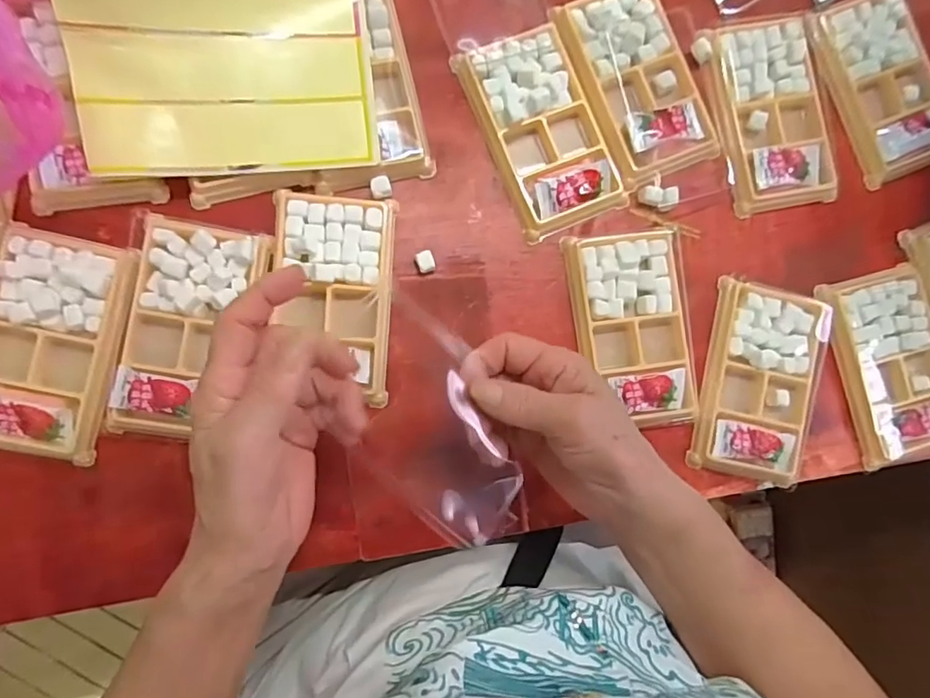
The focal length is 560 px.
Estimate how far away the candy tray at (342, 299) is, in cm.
36.4
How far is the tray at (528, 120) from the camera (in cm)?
38.4
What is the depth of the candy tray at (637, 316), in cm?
38.7
